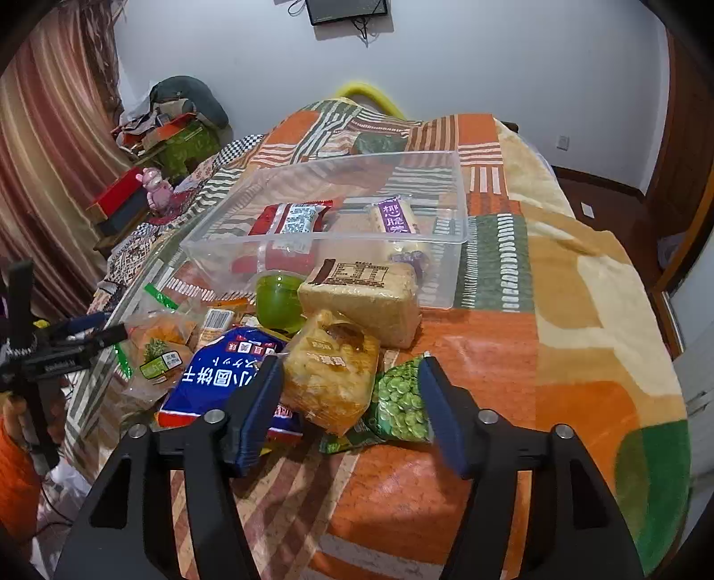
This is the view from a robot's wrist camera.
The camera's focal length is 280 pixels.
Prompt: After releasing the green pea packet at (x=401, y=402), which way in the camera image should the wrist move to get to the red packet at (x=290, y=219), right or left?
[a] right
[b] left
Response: b

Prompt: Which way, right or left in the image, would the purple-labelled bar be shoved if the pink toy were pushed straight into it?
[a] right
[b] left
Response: a

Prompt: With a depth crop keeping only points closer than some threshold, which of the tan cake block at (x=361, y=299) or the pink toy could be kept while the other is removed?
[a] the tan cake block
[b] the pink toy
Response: a

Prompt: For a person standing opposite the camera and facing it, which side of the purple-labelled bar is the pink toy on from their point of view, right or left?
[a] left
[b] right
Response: b

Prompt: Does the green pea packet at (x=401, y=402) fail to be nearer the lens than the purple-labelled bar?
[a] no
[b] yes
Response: a

